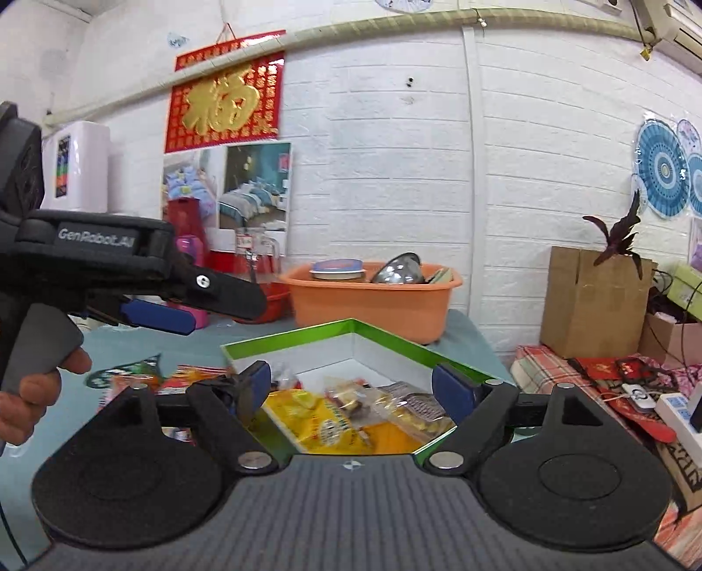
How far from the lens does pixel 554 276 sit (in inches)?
28.18

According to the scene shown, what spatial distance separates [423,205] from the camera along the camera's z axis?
763 millimetres

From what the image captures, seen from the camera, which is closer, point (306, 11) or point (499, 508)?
point (499, 508)

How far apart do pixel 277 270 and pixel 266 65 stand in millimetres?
567

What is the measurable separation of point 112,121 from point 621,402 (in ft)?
5.232

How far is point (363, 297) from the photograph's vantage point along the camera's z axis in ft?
1.782

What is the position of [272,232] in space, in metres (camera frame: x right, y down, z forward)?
(-0.205, -0.133, 0.787)

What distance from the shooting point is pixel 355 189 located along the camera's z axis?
0.775 m

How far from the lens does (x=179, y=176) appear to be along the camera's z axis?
31.27 inches

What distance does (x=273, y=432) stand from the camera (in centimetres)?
25.4

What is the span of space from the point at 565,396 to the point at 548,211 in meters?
0.814

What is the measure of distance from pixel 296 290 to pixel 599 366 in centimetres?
68.0

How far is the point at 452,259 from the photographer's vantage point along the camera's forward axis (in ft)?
2.565

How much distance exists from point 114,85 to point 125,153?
0.301 meters

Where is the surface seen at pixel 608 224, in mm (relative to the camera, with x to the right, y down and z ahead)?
(709, -173, 698)

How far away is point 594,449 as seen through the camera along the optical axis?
49 millimetres

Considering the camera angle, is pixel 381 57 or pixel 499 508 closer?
pixel 499 508

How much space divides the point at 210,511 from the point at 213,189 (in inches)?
34.65

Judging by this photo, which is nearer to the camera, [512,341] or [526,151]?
[526,151]

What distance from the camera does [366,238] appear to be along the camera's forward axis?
797 mm

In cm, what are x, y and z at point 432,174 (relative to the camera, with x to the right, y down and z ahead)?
(18.8, -27.1, 74.5)
